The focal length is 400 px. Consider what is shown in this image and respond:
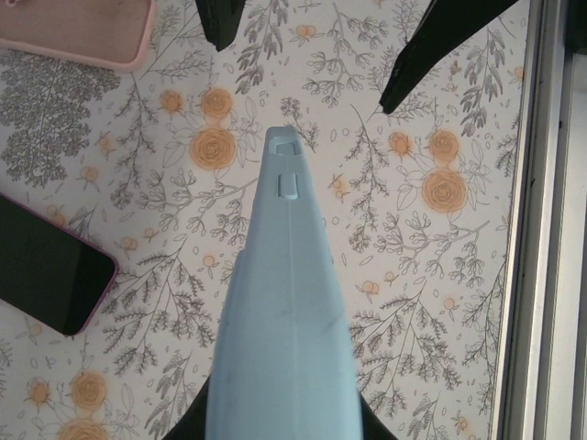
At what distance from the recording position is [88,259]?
309 millimetres

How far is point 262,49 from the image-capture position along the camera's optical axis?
354mm

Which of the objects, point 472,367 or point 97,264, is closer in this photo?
point 97,264

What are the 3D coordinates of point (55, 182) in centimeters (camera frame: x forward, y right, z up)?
(32.1, -20.0, 3.1)

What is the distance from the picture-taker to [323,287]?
6.5 centimetres

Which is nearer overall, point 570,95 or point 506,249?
point 506,249

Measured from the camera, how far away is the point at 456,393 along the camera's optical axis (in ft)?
1.079

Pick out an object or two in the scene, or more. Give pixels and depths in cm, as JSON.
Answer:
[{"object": "pink-rimmed phone", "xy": [18, 257], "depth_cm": 30.3}, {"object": "empty pink case", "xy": [63, 32], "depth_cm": 33.5}]

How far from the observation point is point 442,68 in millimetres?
366

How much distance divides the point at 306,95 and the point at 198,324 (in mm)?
216

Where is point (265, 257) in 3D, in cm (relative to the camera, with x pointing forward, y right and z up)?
(6.9, -0.5, -0.6)

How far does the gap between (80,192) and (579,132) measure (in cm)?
44.1

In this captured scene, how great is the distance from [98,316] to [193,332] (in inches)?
3.07

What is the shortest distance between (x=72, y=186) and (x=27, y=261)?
0.070 m

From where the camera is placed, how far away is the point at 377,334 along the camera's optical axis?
32.9cm

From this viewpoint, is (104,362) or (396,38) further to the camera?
(396,38)

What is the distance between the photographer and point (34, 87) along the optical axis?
0.330m

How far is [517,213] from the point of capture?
1.166 feet
